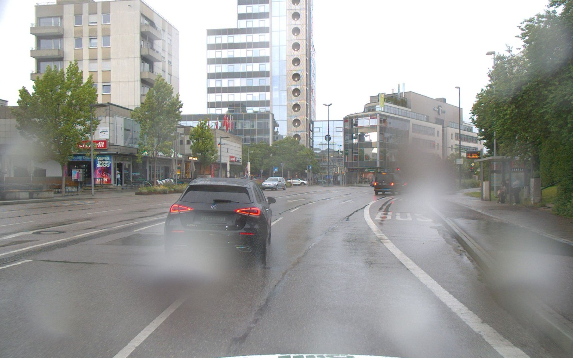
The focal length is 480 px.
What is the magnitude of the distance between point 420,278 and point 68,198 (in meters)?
25.2

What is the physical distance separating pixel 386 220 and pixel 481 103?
669 centimetres

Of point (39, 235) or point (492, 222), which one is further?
point (492, 222)

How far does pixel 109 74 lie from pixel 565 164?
5877 centimetres

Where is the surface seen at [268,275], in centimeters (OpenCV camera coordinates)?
(-35, 146, 746)

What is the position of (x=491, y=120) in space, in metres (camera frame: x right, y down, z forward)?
(8.37, -2.19, 20.09)

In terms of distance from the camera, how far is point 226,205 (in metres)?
7.51

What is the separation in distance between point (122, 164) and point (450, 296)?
47.8 meters

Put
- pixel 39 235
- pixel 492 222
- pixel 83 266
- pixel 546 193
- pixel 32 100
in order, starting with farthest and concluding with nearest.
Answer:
pixel 32 100 > pixel 546 193 > pixel 492 222 > pixel 39 235 > pixel 83 266

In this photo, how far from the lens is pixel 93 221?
14.9 metres

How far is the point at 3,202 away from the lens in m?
22.8

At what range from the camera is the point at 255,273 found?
292 inches

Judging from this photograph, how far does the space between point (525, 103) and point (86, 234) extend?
657 inches

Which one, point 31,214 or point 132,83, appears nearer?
point 31,214

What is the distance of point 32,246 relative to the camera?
9.58 m

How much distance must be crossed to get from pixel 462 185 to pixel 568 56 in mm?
49048

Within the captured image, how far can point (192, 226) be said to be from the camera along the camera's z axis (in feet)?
24.4

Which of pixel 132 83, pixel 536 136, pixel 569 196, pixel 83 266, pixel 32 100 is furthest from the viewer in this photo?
pixel 132 83

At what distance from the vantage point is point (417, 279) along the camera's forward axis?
291 inches

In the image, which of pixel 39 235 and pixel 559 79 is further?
pixel 559 79

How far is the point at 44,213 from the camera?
56.9 ft

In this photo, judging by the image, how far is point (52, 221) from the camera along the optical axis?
15.4 metres

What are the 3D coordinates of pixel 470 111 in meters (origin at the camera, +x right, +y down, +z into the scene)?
(7.70, -2.65, 20.75)
